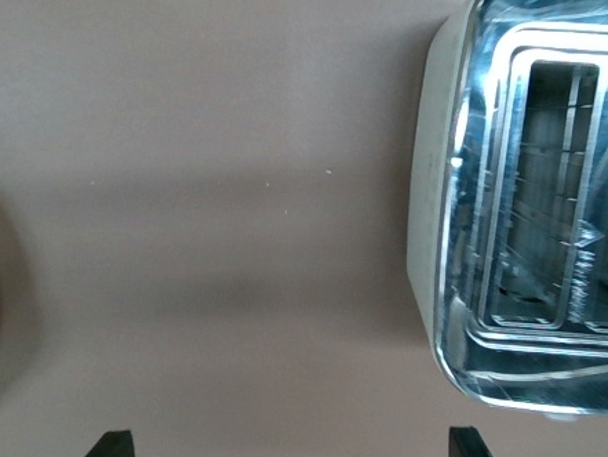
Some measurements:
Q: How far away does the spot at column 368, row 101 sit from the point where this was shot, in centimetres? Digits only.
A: 43.9
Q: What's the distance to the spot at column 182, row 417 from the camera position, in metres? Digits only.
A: 0.515
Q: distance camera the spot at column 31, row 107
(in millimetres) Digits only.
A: 469
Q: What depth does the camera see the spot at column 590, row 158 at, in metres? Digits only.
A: 0.264
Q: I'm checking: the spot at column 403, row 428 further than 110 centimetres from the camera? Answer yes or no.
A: No
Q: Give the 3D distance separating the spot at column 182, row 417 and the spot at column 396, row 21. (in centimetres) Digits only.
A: 40.6
